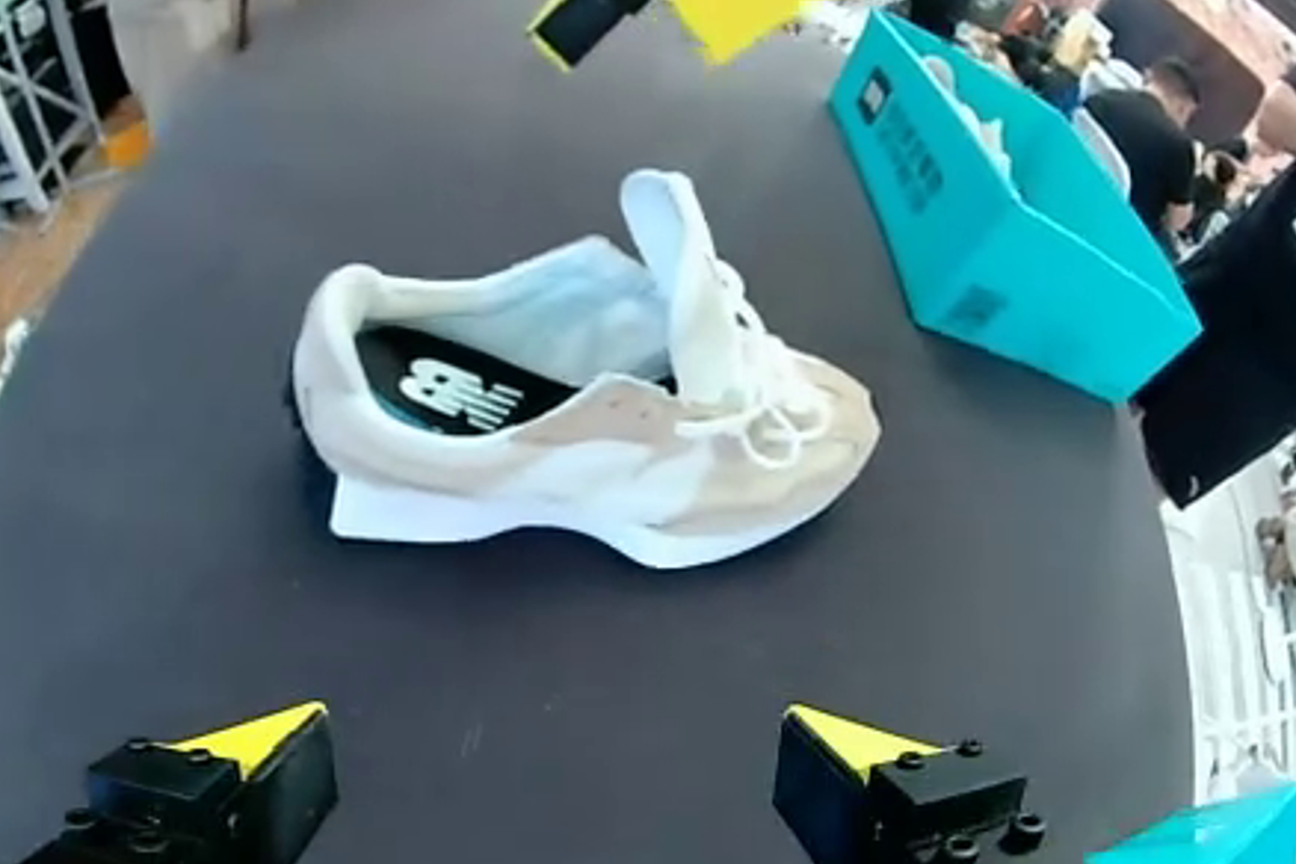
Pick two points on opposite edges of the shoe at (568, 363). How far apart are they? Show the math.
Actual size ≈ 14.2 cm
Endpoints: (534, 259), (632, 557)
Apparent size = √((632 - 534)² + (557 - 259)²) = 314 px
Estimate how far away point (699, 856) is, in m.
0.247
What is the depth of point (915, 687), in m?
0.295
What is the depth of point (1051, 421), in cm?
40.8
